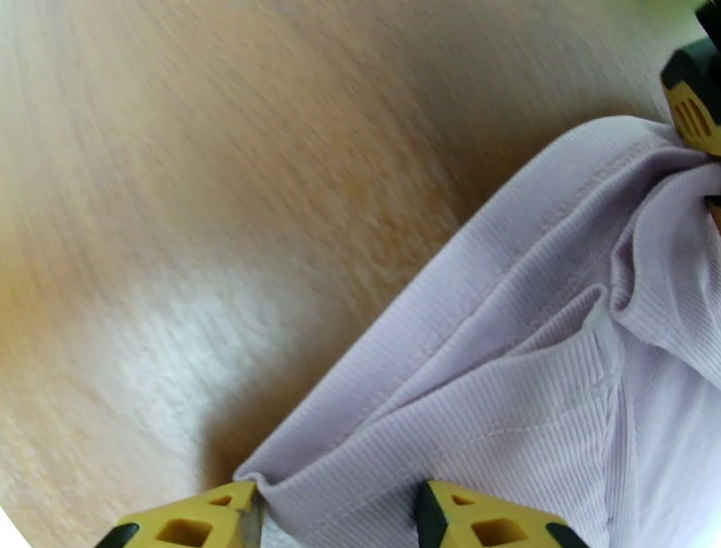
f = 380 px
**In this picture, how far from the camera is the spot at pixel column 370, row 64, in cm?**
roughly 8cm

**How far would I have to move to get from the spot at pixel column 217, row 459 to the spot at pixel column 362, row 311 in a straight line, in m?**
roughly 0.06m

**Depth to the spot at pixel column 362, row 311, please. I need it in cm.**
roughly 9cm

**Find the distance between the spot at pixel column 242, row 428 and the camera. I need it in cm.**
roughly 9cm

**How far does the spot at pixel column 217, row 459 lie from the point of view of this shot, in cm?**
roughly 9cm

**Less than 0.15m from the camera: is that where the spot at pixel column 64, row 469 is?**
yes

